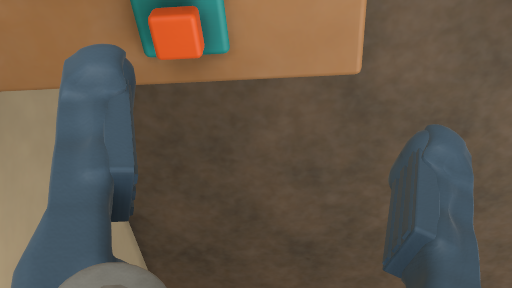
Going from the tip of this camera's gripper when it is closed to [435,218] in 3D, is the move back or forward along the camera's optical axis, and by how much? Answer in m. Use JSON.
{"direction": "back", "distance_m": 0.026}

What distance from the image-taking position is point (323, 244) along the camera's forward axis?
6.484ft

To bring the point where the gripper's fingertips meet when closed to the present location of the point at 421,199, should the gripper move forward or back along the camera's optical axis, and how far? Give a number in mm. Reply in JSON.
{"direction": "back", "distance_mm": 23}

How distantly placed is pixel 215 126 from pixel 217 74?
1048mm

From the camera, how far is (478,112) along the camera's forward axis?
1.493m

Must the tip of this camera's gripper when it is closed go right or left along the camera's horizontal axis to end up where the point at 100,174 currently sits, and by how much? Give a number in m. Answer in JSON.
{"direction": "left", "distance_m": 0.033}

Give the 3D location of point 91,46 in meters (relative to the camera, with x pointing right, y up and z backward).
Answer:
(-0.038, 0.023, -0.104)

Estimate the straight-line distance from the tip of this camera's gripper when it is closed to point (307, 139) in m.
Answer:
1.485

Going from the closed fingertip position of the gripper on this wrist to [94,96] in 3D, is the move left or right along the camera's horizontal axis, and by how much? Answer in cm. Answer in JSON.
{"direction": "left", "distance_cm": 3.9}

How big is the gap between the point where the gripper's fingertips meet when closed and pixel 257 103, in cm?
138.8

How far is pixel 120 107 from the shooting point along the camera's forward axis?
97mm

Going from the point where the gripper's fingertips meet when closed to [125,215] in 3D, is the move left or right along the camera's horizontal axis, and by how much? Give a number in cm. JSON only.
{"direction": "left", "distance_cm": 3.1}

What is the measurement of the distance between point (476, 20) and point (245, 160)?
0.878 meters

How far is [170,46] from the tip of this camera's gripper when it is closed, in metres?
0.368

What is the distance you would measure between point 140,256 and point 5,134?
1084mm

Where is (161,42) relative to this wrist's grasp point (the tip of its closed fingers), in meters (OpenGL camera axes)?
(-0.102, 0.097, -0.340)

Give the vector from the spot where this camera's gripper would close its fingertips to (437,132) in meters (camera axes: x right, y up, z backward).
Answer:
(0.042, -0.004, 0.008)

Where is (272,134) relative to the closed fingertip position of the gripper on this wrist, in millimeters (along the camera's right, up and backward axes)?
(54, 26, -1465)

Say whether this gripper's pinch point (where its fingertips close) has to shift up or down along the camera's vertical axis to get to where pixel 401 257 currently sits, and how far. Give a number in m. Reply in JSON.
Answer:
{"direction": "down", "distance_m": 0.032}

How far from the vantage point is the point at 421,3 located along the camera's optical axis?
4.142 feet
